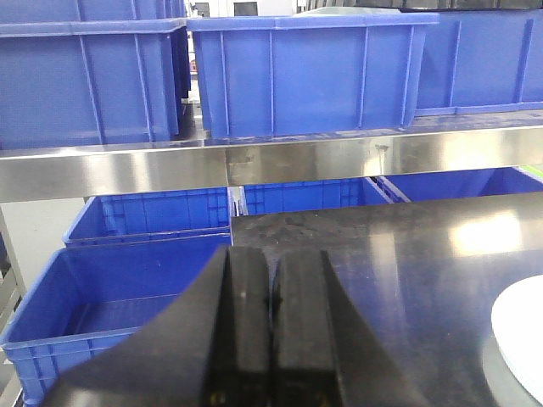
What distance is there between the surface at (130, 304) and the surface at (19, 188)?
A) 1.988 m
B) 1.061 m
C) 0.567 m
D) 3.723 m
=> C)
distance from camera to the surface at (169, 368)?
A) 0.039 m
B) 0.063 m
=> B)
Find which of the surface at (19, 188) and the surface at (58, 375) lies farther from the camera.
A) the surface at (19, 188)
B) the surface at (58, 375)
=> B)
